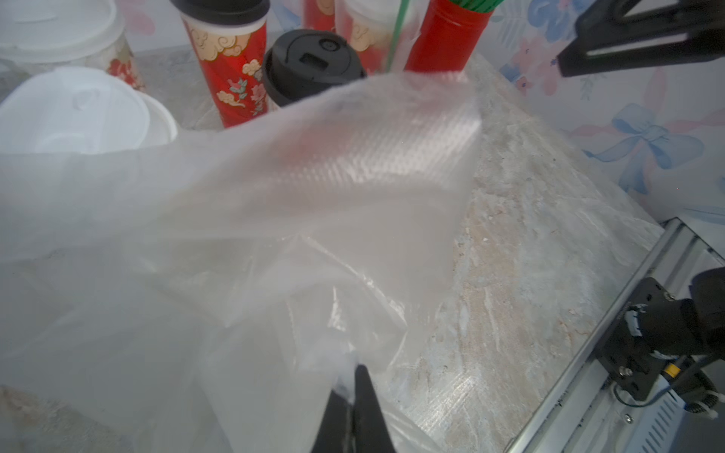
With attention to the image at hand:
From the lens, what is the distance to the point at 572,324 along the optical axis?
363 mm

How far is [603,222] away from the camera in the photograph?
0.468 meters

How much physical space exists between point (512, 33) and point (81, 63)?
798 mm

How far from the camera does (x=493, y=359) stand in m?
0.317

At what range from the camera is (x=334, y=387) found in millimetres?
82

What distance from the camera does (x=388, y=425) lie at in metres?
0.264

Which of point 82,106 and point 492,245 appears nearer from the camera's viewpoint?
point 82,106

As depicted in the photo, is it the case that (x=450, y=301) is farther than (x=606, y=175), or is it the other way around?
(x=606, y=175)

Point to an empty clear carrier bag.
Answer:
[274,219]

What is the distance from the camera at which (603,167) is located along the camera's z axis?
0.576 m

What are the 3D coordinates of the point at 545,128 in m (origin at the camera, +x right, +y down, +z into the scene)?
(0.413, -0.209, 0.555)

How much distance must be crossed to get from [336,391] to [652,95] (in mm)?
744

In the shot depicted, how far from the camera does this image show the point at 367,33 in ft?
0.977

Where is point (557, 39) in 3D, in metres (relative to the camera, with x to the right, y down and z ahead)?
(0.438, -0.392, 0.554)

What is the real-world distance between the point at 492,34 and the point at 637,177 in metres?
0.458

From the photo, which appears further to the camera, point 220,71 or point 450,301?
point 450,301

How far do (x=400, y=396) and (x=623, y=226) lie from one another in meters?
0.523

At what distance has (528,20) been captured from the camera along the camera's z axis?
582 millimetres
